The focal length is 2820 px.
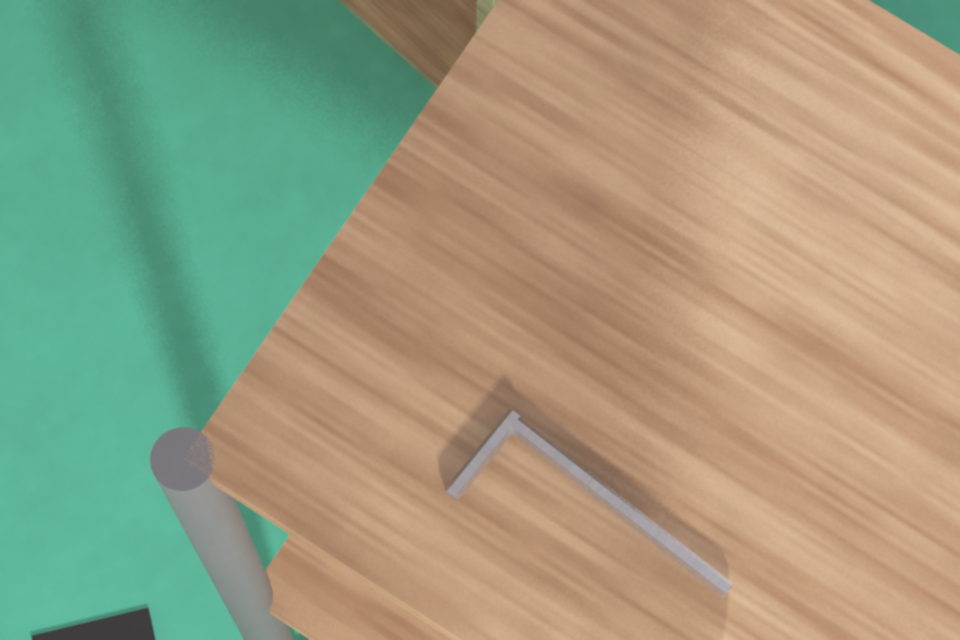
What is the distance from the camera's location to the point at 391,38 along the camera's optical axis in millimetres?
1443

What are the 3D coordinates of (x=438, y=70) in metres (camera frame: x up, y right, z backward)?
(0.127, -0.021, -1.439)

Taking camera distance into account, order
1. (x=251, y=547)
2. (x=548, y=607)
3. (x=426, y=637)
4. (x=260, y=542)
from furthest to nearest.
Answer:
1. (x=260, y=542)
2. (x=426, y=637)
3. (x=251, y=547)
4. (x=548, y=607)

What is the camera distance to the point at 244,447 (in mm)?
833

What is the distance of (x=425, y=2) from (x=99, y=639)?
1.190ft

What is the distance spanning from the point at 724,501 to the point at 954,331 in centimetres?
8.7

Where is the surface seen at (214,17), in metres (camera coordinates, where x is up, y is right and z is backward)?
(0.156, -0.137, -1.456)

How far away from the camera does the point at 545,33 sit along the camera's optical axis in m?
0.865

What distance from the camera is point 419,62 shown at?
1440mm

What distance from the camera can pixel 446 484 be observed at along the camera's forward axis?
2.726 ft

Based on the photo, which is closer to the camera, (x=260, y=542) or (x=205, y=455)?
(x=205, y=455)

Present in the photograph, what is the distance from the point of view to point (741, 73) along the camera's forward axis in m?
0.863

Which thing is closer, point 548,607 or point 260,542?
point 548,607

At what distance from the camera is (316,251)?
142.6cm

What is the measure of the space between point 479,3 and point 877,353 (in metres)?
0.469

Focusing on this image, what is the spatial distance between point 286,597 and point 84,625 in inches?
12.07

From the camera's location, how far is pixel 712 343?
0.842 meters

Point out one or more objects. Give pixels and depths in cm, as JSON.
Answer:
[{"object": "hex key", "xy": [587, 484], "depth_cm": 82.6}]
